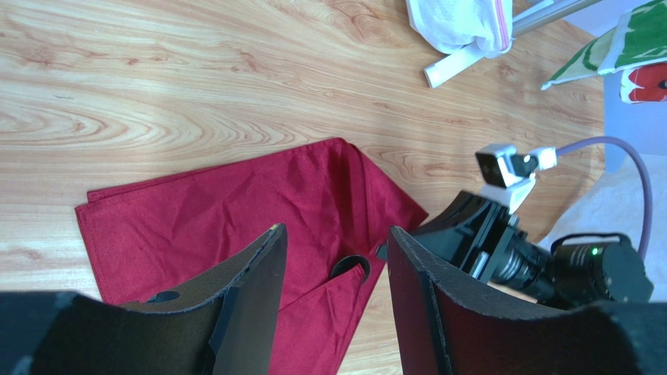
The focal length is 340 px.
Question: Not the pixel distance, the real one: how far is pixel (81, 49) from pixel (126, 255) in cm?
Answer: 19.1 cm

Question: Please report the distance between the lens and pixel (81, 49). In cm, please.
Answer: 30.1 cm

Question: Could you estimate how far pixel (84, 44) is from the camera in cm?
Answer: 30.2 cm

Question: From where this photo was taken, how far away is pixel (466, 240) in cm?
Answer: 32.7 cm

